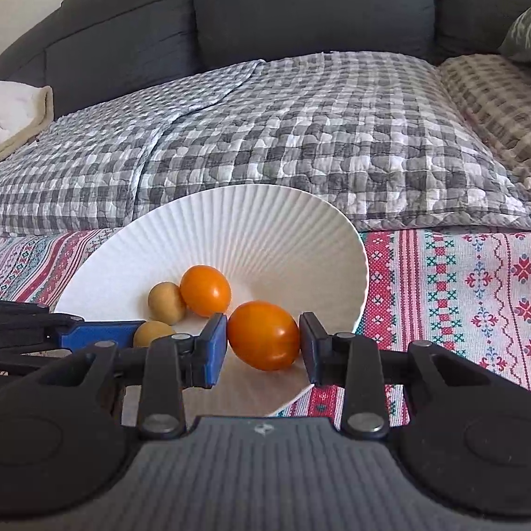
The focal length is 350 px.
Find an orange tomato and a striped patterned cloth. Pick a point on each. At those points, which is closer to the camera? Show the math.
Orange tomato: pixel (261, 331), depth ≈ 13.3 cm
Striped patterned cloth: pixel (492, 297), depth ≈ 17.9 cm
Compare the depths: 13.3 < 17.9
Answer: orange tomato
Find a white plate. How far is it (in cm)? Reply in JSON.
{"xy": [282, 246], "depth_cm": 23.8}
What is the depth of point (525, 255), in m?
0.168
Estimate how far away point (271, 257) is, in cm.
23.9
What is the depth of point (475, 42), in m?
0.497
